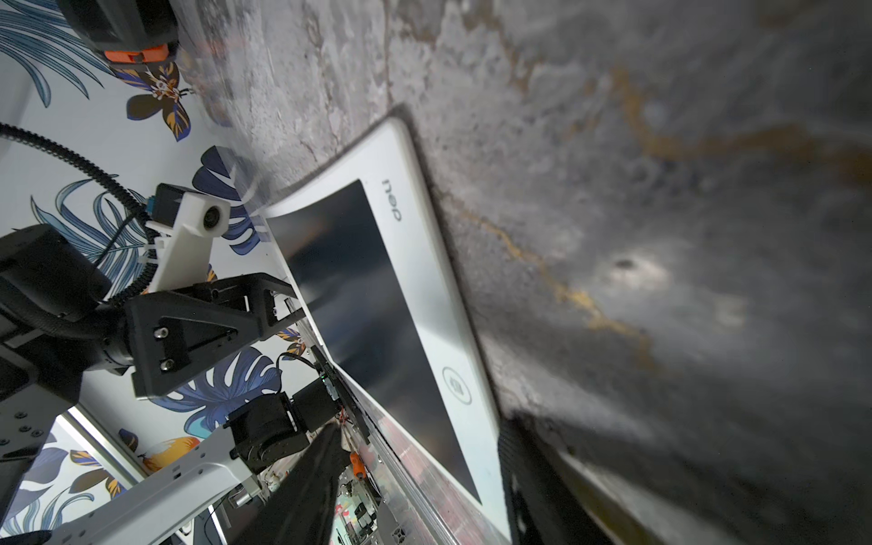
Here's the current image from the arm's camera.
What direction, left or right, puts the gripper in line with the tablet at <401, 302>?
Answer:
Left.
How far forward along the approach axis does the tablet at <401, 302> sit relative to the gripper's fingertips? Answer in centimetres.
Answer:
3.4 cm.
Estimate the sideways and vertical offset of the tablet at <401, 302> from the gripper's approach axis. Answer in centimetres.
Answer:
1.0 cm to the left, then 2.6 cm up.
